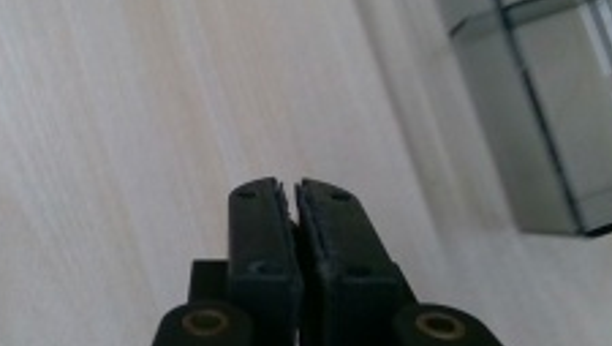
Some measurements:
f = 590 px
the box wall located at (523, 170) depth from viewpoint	193 millimetres
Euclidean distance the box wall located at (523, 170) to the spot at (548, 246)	25 millimetres
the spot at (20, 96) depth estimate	176 millimetres
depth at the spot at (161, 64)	182 millimetres
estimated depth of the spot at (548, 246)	193 millimetres
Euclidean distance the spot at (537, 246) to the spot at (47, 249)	151 millimetres
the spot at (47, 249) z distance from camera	174 millimetres
